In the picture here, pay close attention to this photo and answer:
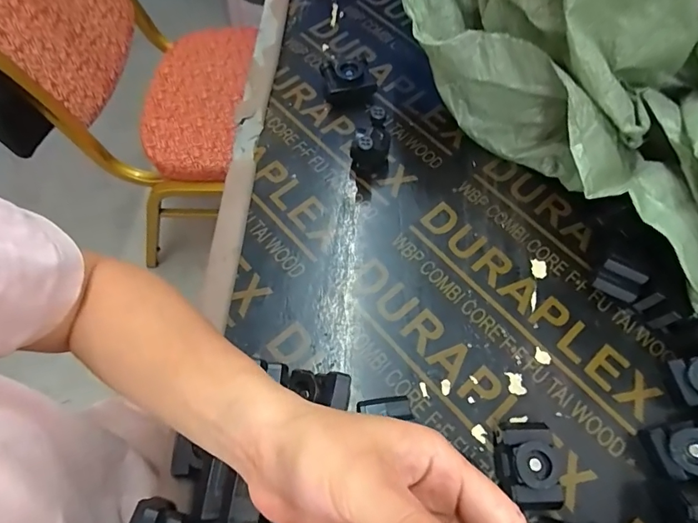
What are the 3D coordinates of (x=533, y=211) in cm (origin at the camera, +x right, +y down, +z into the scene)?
(19.4, -5.2, 44.8)

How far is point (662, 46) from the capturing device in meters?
0.315

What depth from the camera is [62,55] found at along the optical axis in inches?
28.42

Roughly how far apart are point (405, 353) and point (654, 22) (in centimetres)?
31.1

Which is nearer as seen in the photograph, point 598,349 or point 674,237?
point 674,237

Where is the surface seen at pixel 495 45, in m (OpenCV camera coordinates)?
(0.118, -0.175, 0.345)

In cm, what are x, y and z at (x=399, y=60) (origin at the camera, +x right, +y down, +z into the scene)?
(6.4, -25.3, 53.8)

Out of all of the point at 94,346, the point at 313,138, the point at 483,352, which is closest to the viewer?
the point at 94,346

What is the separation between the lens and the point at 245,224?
0.431m

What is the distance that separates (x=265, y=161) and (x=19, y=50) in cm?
49.4

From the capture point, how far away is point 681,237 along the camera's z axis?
31.6 centimetres

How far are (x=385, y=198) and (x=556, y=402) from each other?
0.816ft

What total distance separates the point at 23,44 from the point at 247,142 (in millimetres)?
470

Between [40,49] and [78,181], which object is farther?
[78,181]

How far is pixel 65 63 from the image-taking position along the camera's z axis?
73.3 cm

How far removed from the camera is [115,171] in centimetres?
85.3

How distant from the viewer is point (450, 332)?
392 mm

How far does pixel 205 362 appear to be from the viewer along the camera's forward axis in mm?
227

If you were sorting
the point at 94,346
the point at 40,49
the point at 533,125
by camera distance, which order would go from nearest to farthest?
the point at 94,346, the point at 533,125, the point at 40,49

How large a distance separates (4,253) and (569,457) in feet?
1.354

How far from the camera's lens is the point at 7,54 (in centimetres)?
63.7

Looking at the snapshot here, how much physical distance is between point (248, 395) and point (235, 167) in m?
0.315

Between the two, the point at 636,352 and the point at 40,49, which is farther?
the point at 40,49
